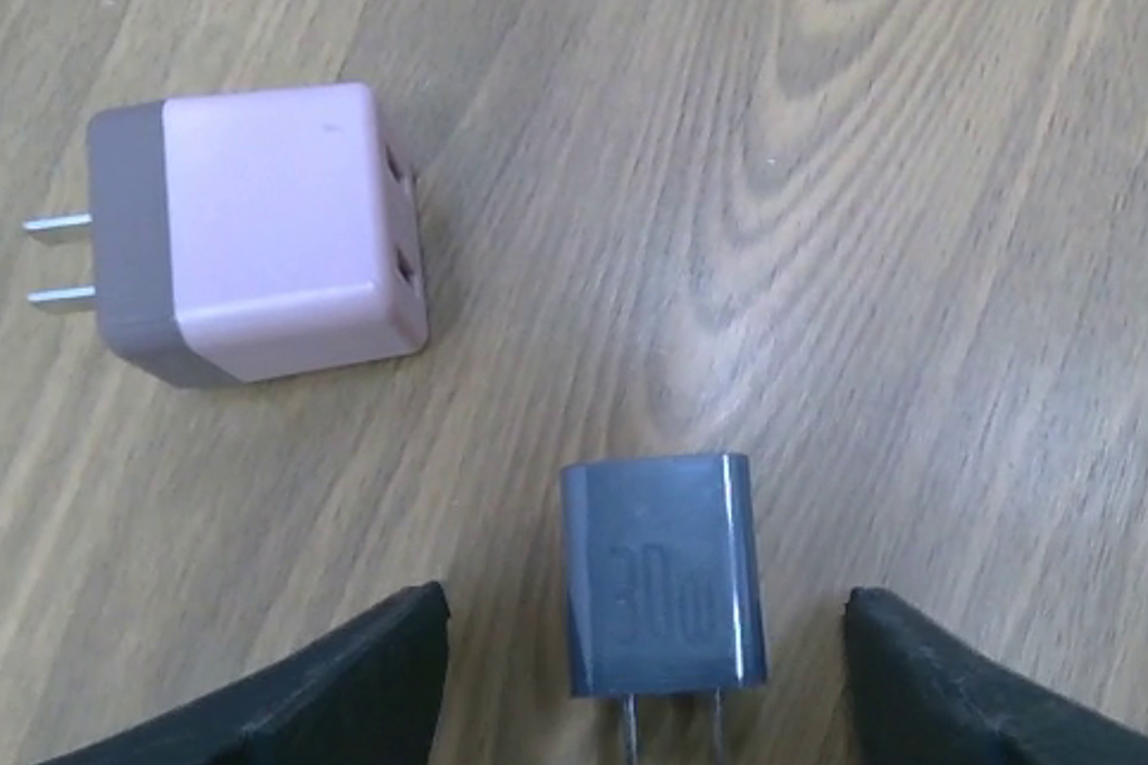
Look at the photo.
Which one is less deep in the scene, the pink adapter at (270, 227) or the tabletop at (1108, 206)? the pink adapter
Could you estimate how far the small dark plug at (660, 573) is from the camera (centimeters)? 12.9 cm
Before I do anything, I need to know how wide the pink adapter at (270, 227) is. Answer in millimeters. 49 mm
